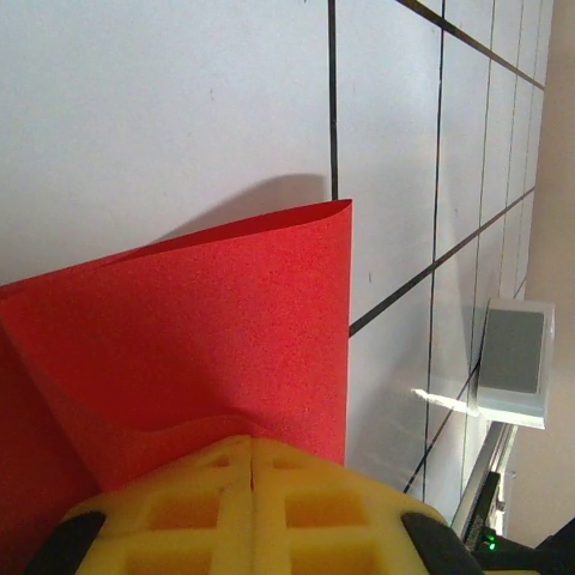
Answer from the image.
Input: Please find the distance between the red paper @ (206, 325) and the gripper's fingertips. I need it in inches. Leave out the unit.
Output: 1.2
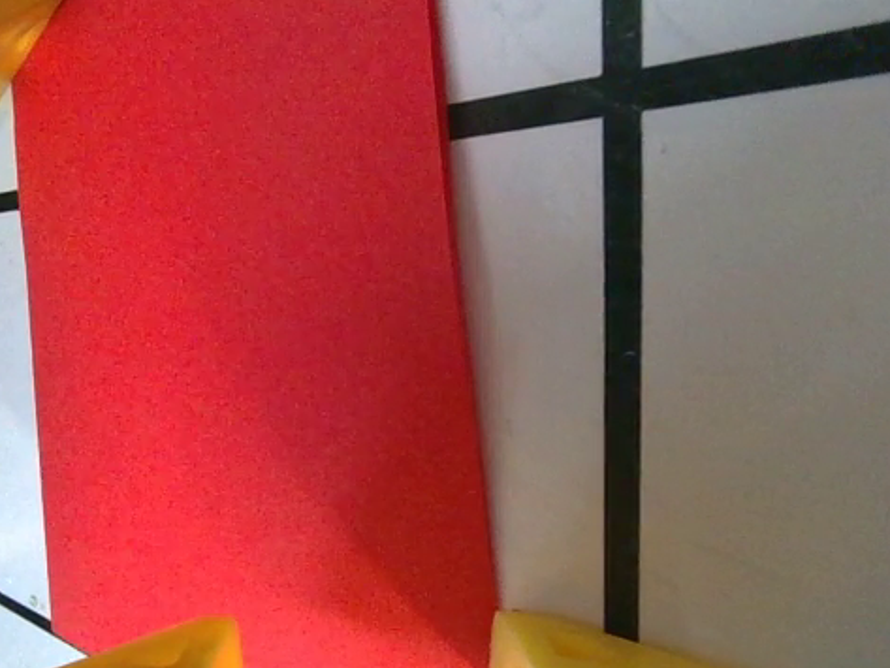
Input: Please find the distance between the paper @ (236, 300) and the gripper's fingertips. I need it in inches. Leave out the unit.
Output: 2.1
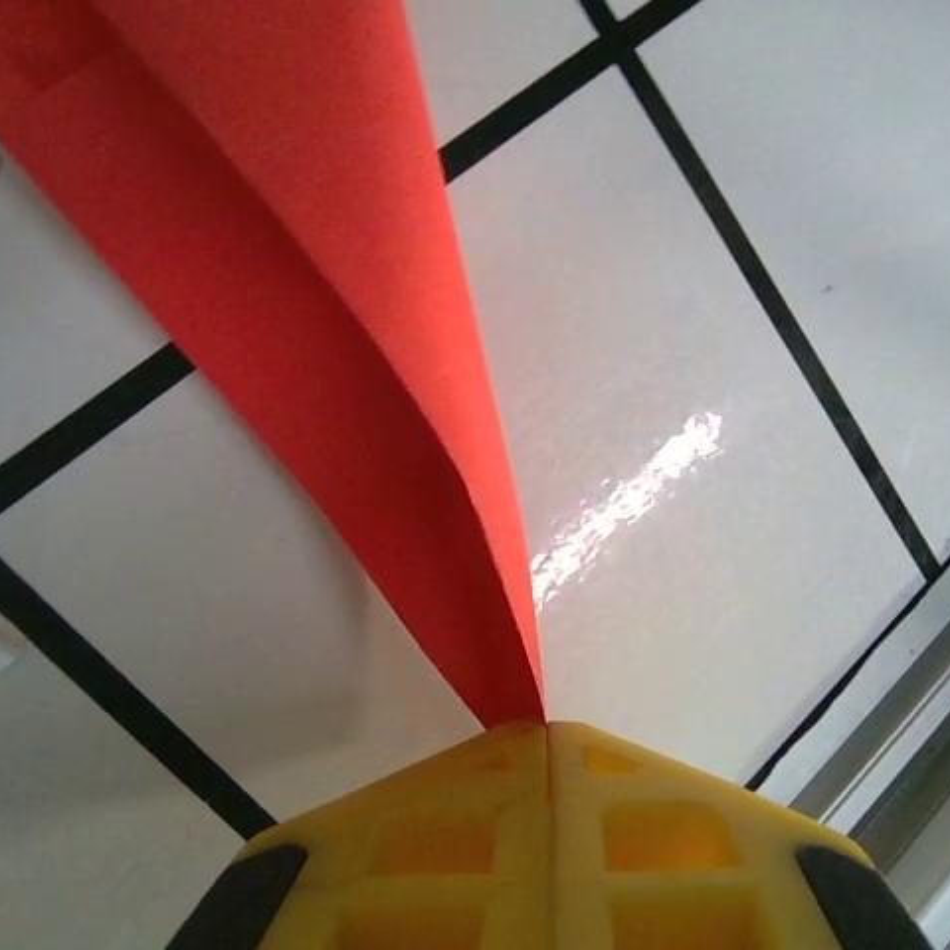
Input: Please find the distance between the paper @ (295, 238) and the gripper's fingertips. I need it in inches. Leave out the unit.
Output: 2.6
